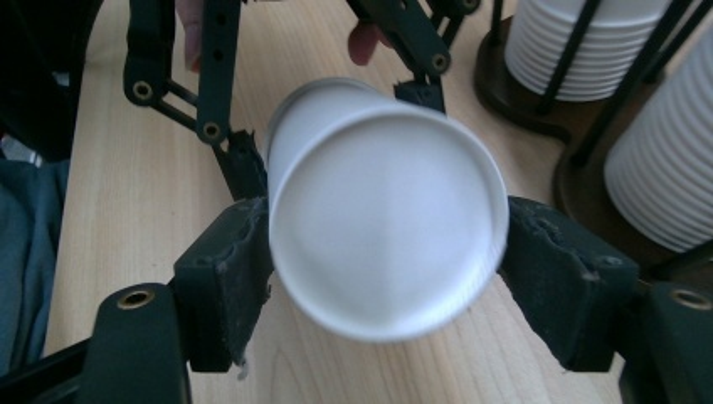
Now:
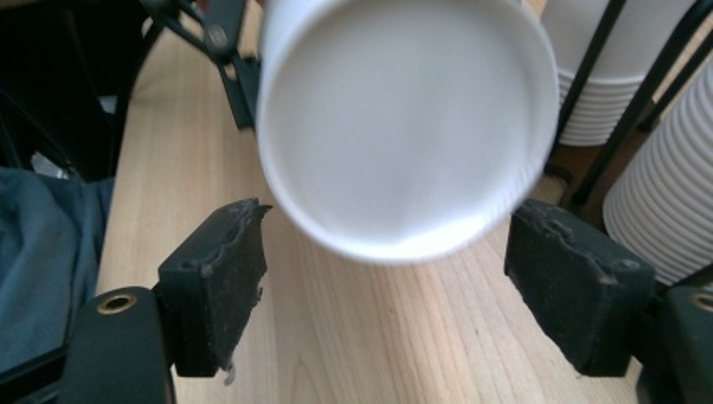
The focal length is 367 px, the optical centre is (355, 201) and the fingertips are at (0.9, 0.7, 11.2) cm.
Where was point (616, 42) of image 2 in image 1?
out of view
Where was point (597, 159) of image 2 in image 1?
[599, 118]
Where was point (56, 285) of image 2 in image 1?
[4, 279]
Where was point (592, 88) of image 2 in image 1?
[595, 33]
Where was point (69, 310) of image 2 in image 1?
[21, 306]
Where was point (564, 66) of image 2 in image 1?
[562, 10]
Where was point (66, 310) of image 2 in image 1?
[17, 306]
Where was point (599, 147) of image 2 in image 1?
[602, 101]
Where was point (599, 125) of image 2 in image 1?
[603, 76]
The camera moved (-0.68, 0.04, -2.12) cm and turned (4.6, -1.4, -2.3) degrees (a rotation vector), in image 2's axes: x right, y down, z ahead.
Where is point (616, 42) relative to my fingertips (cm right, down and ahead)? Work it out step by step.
In image 1: out of view, so can't triangulate
Depth by eye ≈ 17.6 cm
Right of the camera = (x − centre x) × depth ÷ focal length = (616 − 355) × 17.6 ÷ 367 = 12.5 cm
Down from the camera = (y − centre y) × depth ÷ focal length = (42 − 201) × 17.6 ÷ 367 = -7.6 cm
Offset = (right, down, depth) − fingertips = (12.5, -7.6, 17.6) − (0.9, 0.7, 11.2) = (11.6, -8.3, 6.4) cm
Would closing now pinch that exact spot? no
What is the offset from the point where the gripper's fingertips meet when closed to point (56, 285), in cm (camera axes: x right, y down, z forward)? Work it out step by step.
In image 1: (4, 279)
Lens distortion: small
Corrected for the turn = (4, 279) rotated by (-4.6, 1.4, 2.3) degrees = (11, 294)
Shift in x = 11 − 56 = -45 px
Pixels from centre = 11 − 355 = -344 px
Depth = (focal length × move right − pixels from centre × move ahead) ÷ shift = (367 × (-0.68) − (-344) × (-2.12)) ÷ (-45) = (-249.56 − 729.28) ÷ (-45) = -978.84 ÷ (-45) = 21.8 cm
Right of the camera ≈ -18.0 cm
Down from the camera ≈ 5.0 cm
Offset = (right, down, depth) − fingertips = (-18.0, 5.0, 21.8) − (0.9, 0.7, 11.2) = (-18.9, 4.3, 10.6) cm
Would closing now pinch that exact spot? no
